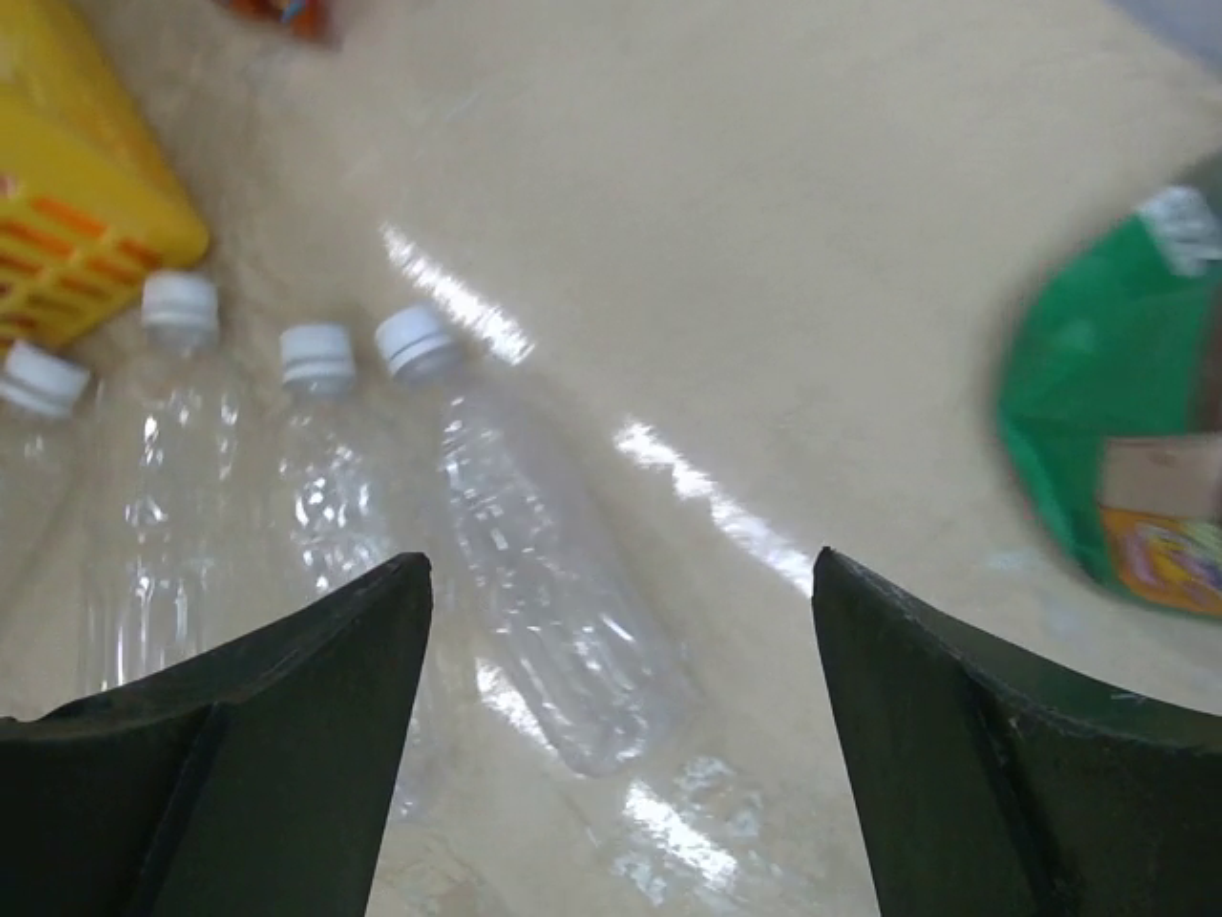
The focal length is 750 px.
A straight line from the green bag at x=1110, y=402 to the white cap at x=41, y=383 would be 44.5 cm long.
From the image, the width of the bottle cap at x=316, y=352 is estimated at 2.9 cm.
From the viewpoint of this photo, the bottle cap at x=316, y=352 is 32.2 cm away.
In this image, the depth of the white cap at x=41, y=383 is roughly 32.7 cm.
